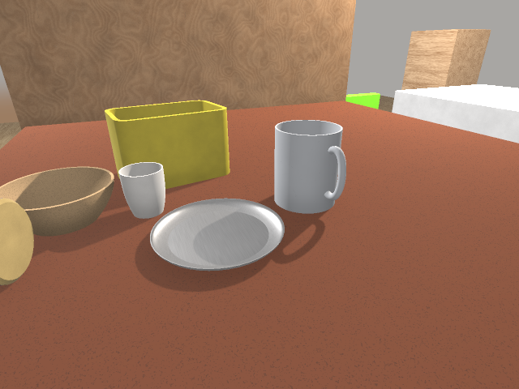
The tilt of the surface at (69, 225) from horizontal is 54 degrees.
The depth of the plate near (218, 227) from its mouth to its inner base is 0.011 metres.
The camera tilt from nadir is 65 degrees.
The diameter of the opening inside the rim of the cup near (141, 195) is 0.054 metres.
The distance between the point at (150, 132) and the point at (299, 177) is 0.238 metres.
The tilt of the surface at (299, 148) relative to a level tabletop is 90 degrees.
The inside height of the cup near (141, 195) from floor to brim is 0.061 metres.
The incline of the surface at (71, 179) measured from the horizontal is 66 degrees.
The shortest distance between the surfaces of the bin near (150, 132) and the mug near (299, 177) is 0.119 metres.
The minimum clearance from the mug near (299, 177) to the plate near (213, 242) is 0.032 metres.
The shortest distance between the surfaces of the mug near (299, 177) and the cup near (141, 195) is 0.157 metres.
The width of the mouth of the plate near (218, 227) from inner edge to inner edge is 0.160 metres.
